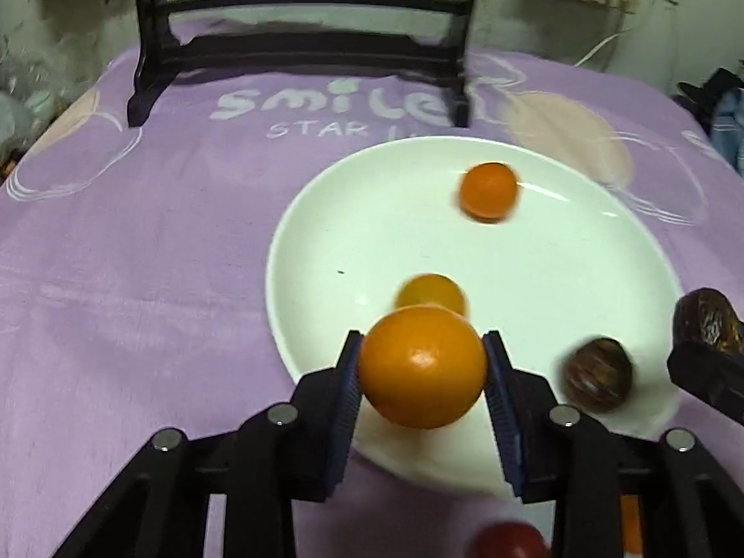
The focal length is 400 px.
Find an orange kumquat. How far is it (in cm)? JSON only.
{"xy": [422, 375], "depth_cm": 9.3}
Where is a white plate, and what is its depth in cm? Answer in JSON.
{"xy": [583, 243], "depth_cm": 28.1}
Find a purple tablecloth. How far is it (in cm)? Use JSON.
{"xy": [132, 250], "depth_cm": 21.0}
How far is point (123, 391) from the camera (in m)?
0.151
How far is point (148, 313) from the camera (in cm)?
18.6
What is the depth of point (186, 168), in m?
0.271
